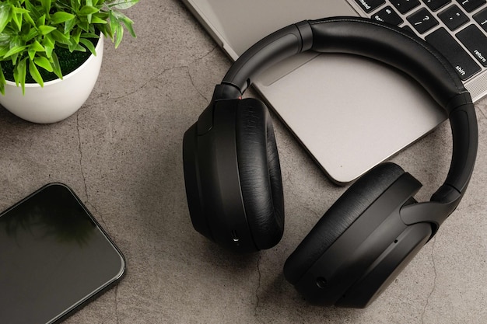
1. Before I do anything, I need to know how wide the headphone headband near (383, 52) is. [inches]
5.5
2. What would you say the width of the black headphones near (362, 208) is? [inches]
6.7
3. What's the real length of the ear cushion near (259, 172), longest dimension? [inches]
3.4
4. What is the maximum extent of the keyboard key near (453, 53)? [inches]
1.5
